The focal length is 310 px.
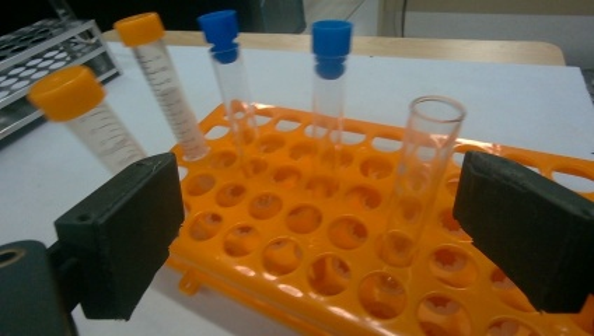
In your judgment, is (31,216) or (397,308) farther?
(31,216)

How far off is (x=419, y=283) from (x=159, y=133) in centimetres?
27.8

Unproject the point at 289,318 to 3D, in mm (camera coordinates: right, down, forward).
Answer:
(-3, 69, 139)

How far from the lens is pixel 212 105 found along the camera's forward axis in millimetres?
333

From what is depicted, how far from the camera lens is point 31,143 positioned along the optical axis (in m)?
0.328

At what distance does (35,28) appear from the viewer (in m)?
0.384

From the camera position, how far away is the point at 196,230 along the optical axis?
6.13 inches

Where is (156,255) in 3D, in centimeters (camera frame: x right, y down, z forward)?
(-3.6, 2.2, 7.7)

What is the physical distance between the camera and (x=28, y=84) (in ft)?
1.101

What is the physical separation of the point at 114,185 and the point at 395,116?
24.3cm

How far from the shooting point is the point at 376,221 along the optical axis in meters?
0.140

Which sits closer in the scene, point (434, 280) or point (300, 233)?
point (434, 280)

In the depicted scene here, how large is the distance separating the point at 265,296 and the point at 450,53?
0.377 metres

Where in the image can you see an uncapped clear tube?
[422,174]

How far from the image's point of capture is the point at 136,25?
145mm

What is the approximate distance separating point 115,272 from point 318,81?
0.099 metres

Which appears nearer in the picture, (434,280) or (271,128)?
(434,280)

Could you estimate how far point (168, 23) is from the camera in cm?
125.5
